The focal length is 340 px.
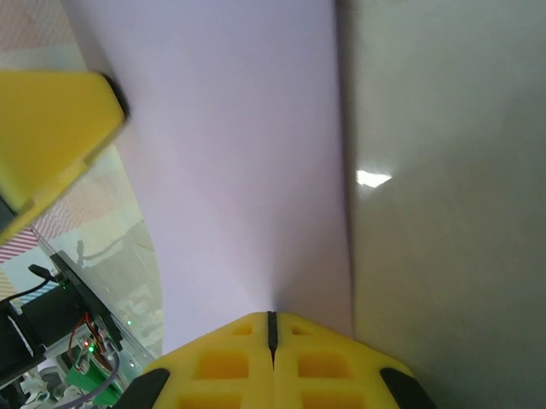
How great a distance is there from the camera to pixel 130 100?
0.318 feet

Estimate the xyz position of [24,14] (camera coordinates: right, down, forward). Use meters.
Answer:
(-0.092, -0.072, 0.125)

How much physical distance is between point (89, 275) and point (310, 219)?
34.7cm

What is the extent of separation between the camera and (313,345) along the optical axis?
0.071m

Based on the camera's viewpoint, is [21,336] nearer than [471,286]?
No

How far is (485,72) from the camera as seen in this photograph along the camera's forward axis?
0.035m

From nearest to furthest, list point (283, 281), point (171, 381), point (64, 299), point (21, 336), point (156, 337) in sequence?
point (171, 381) < point (283, 281) < point (156, 337) < point (21, 336) < point (64, 299)

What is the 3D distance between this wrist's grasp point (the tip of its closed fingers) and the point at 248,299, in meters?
0.014

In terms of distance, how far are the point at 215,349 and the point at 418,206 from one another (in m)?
0.050

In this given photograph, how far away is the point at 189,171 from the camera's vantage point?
0.091 meters

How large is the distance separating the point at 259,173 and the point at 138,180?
6.8 cm

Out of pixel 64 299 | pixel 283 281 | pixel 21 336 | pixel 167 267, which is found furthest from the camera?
pixel 64 299

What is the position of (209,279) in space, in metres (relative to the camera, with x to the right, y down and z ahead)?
(-0.021, 0.026, 0.116)

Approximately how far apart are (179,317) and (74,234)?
18.4 cm

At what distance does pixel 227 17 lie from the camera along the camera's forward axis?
5.7 cm

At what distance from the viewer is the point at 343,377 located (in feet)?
0.221

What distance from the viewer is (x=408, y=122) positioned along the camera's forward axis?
0.043 meters

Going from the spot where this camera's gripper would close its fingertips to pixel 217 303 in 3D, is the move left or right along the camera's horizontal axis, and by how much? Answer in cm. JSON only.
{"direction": "left", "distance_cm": 2.0}

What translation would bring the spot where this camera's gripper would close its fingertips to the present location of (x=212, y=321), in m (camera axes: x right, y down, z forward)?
(-0.024, 0.011, 0.039)

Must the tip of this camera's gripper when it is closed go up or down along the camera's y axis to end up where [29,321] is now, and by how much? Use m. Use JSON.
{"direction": "down", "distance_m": 0.102}

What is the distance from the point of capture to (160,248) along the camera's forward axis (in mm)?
139

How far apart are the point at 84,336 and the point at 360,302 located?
0.466 metres

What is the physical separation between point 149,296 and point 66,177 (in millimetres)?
116

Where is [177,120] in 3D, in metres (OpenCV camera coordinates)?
(-0.023, -0.021, 0.084)

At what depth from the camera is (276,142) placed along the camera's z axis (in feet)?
0.205

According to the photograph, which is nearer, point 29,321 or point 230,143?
point 230,143

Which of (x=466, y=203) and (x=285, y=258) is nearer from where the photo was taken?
(x=466, y=203)
